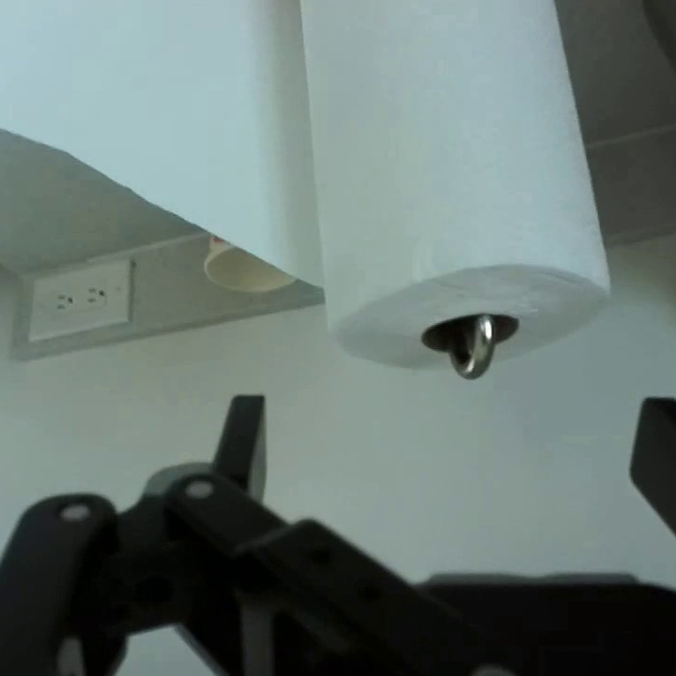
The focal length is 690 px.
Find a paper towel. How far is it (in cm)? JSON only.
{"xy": [456, 207], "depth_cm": 26.2}
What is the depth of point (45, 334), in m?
0.764
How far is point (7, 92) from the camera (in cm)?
27.8
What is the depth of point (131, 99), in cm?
30.8
